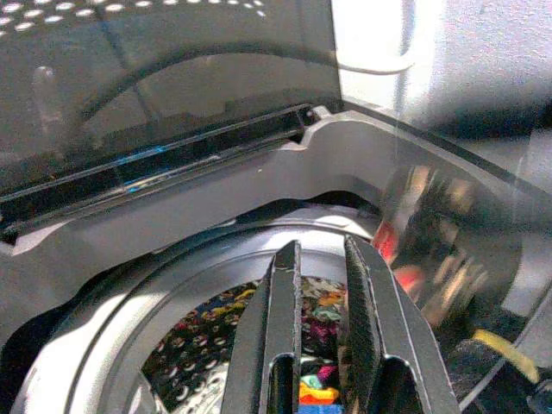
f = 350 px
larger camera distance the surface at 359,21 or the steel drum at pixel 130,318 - the surface at 359,21
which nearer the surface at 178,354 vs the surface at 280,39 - the surface at 280,39
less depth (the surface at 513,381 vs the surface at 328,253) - the surface at 513,381
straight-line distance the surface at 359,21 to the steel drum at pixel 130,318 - 54.8 centimeters
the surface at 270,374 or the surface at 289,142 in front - the surface at 270,374
